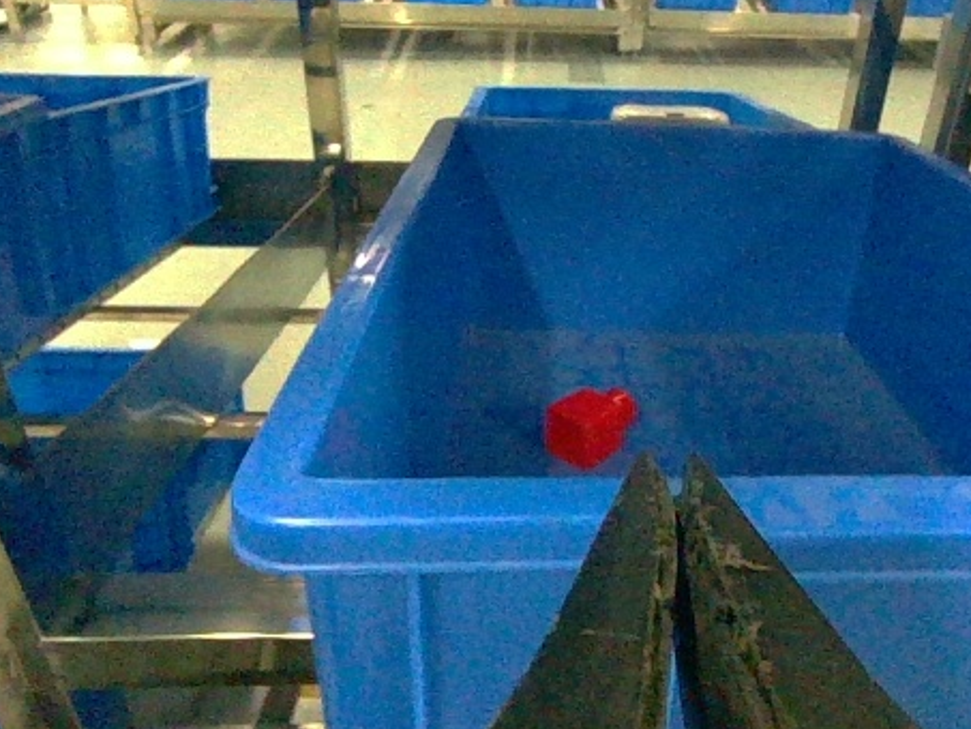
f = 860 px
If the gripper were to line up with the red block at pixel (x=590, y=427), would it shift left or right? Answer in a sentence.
To line up with the red block at pixel (x=590, y=427), the gripper must shift left.
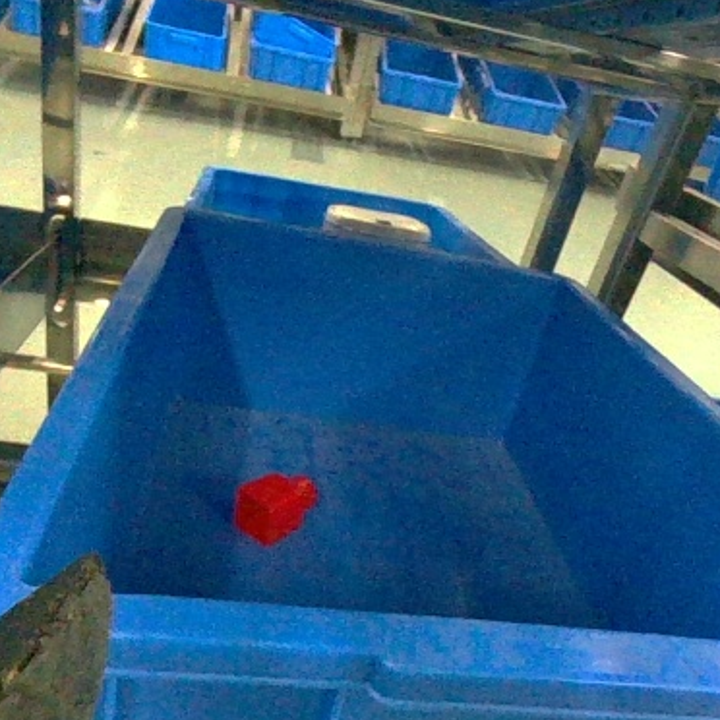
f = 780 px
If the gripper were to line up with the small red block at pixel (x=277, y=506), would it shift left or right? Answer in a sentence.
To line up with the small red block at pixel (x=277, y=506), the gripper must shift left.
